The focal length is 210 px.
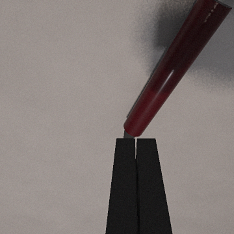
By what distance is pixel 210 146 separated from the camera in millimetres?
204

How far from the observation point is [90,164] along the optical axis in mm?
242

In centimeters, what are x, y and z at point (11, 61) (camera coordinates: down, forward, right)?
(-3.9, 15.5, -7.4)

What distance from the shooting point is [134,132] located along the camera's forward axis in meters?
0.172

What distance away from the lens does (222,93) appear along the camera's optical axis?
15.9 cm

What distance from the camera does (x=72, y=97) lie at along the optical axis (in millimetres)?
175

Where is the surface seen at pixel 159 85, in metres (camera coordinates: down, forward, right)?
(-0.021, 0.139, 0.028)

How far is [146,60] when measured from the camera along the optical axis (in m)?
0.145

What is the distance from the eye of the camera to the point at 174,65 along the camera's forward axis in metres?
0.127

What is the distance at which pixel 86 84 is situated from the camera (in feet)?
0.539

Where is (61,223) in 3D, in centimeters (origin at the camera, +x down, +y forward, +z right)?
(18.5, 37.8, -9.6)

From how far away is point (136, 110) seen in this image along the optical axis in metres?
0.160
